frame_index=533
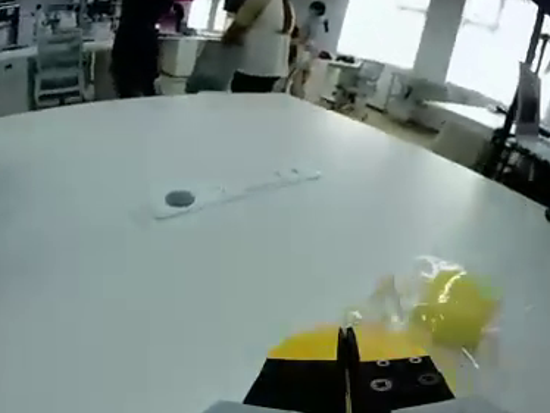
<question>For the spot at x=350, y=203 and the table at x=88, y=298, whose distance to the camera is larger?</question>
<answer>Measured from the camera, the farther of the spot at x=350, y=203 and the table at x=88, y=298 is the spot at x=350, y=203.</answer>
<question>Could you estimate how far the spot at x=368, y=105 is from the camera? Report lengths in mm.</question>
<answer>The spot at x=368, y=105 sits 4790 millimeters from the camera.</answer>
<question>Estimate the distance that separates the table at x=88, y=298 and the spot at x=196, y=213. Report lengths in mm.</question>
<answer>From the table at x=88, y=298 to the spot at x=196, y=213 it is 178 millimeters.</answer>
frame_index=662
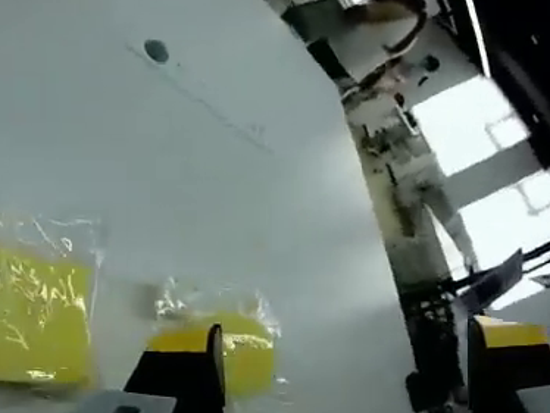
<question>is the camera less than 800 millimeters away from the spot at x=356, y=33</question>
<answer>No</answer>
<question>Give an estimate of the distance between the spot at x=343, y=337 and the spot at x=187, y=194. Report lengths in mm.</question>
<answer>Between the spot at x=343, y=337 and the spot at x=187, y=194, the distance is 310 millimeters.</answer>
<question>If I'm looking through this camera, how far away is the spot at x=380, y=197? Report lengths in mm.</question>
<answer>Along the camera's viewing axis, the spot at x=380, y=197 is 4106 millimeters out.</answer>
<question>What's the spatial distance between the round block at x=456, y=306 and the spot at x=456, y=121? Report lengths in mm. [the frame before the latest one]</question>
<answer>The spot at x=456, y=121 lies at a distance from the round block at x=456, y=306 of about 2045 millimeters.</answer>
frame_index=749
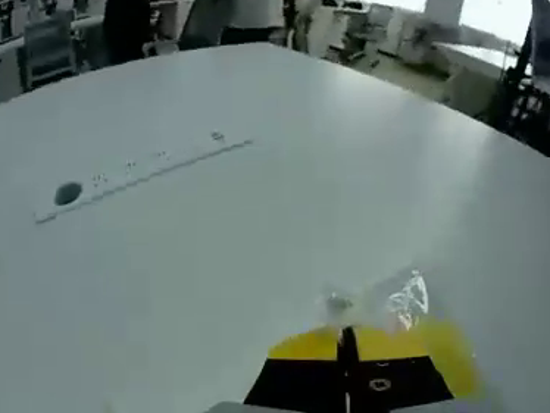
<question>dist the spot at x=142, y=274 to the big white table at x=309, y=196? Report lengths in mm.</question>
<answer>The estimated distance from the big white table at x=309, y=196 to the spot at x=142, y=274 is 181 millimeters.</answer>
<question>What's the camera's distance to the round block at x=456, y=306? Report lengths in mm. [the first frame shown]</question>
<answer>The camera sees the round block at x=456, y=306 at a depth of 234 millimeters.</answer>
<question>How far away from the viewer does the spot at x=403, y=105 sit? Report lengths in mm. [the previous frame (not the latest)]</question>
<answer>Relative to the camera, the spot at x=403, y=105 sits at a depth of 4466 millimeters.</answer>
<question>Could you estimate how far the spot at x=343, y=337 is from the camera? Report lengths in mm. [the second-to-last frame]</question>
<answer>The depth of the spot at x=343, y=337 is 440 millimeters.</answer>
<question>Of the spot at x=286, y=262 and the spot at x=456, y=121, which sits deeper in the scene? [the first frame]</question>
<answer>Of the spot at x=286, y=262 and the spot at x=456, y=121, the camera is farther from the spot at x=456, y=121.</answer>
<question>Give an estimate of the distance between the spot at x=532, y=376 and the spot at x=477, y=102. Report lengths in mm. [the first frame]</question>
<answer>The Euclidean distance from the spot at x=532, y=376 to the spot at x=477, y=102 measures 4758 millimeters.</answer>
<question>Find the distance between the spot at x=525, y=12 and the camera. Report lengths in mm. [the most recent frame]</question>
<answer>Along the camera's viewing axis, the spot at x=525, y=12 is 2530 millimeters out.</answer>
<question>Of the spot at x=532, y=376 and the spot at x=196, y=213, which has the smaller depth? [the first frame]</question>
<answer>Measured from the camera, the closer of the spot at x=532, y=376 and the spot at x=196, y=213 is the spot at x=532, y=376.</answer>
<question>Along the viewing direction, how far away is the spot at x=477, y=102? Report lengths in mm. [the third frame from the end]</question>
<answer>Relative to the camera, the spot at x=477, y=102 sits at a depth of 3702 millimeters.</answer>
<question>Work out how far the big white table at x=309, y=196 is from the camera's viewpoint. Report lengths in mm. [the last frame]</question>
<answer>The big white table at x=309, y=196 lies at roughly 318 millimeters from the camera.</answer>
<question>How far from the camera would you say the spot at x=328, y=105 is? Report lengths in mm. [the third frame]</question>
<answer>From where the picture was taken, the spot at x=328, y=105 is about 523 millimeters away.</answer>
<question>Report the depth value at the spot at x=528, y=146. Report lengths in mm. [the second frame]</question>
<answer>From the look of it, the spot at x=528, y=146 is 3743 millimeters from the camera.</answer>
